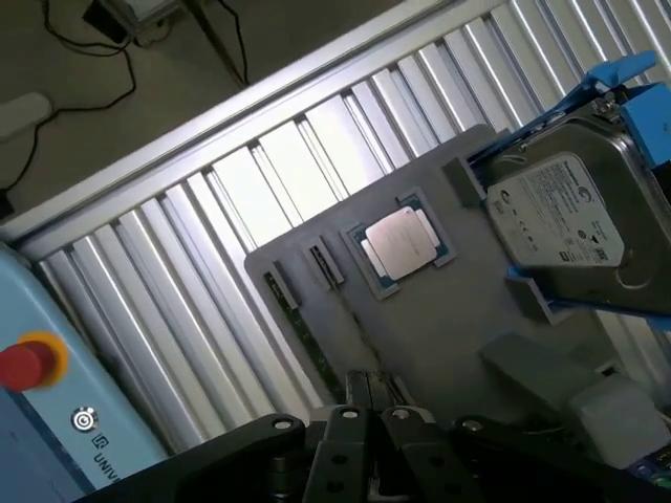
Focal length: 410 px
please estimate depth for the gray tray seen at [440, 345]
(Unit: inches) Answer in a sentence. The gray tray seen at [440, 345] lies at roughly 11.9 in from the camera.
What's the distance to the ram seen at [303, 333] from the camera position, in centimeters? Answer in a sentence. The estimated depth of the ram seen at [303, 333] from the camera is 29.0 cm.
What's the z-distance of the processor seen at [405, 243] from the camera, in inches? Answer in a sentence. Looking through the camera, the processor seen at [405, 243] is about 11.3 in away.
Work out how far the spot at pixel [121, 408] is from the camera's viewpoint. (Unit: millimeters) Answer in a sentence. Relative to the camera, the spot at pixel [121, 408] sits at a depth of 274 mm.
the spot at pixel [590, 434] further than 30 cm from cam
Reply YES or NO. NO
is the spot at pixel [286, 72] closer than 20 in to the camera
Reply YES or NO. YES
